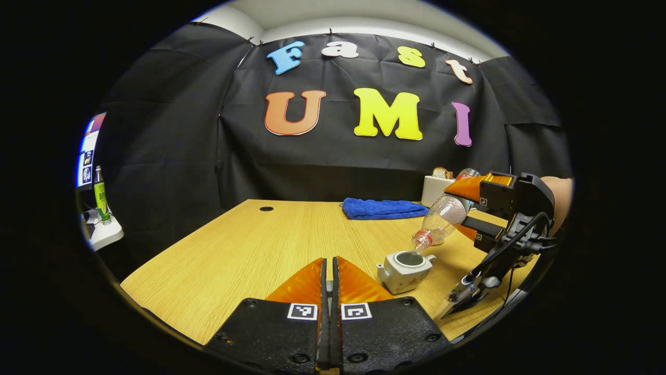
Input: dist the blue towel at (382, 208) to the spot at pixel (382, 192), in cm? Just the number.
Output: 20.1
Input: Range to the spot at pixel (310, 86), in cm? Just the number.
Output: 68.4
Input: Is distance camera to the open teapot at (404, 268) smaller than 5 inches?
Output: No
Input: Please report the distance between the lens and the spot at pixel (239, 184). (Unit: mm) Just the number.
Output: 754
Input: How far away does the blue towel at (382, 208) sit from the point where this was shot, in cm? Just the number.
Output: 55.9
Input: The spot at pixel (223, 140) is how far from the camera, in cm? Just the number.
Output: 69.1
